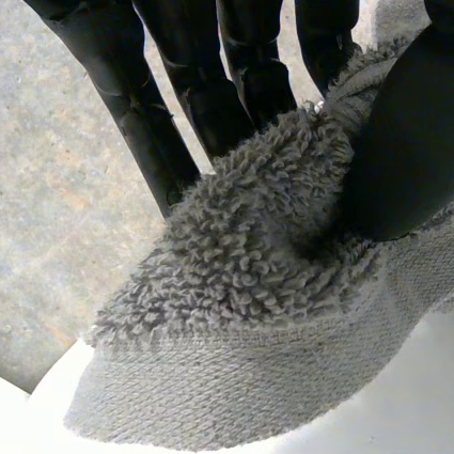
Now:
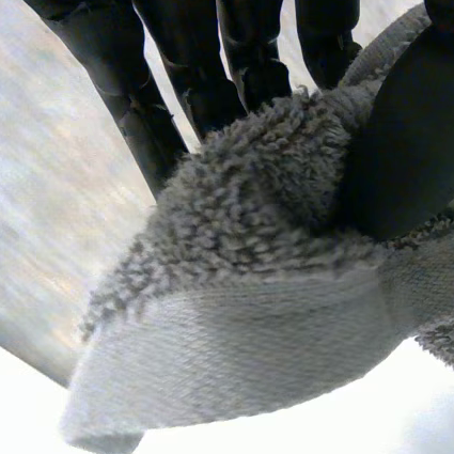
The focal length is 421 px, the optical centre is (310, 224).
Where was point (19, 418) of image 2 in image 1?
out of view
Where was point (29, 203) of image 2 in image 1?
out of view
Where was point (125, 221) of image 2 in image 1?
[30, 194]
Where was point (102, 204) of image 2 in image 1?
[4, 177]
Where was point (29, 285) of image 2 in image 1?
out of view
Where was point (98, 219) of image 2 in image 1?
[1, 192]
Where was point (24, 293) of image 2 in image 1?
out of view
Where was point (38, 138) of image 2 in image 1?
out of view
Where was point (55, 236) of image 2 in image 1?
out of view
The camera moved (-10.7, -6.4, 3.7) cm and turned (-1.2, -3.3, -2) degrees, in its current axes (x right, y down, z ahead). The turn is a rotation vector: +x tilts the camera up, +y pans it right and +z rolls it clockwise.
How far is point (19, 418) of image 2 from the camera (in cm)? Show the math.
In image 1: out of view, so can't triangulate
Estimated depth ≈ 48.2 cm
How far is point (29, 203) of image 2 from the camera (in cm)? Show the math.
In image 1: out of view, so can't triangulate
Estimated depth ≈ 52.8 cm
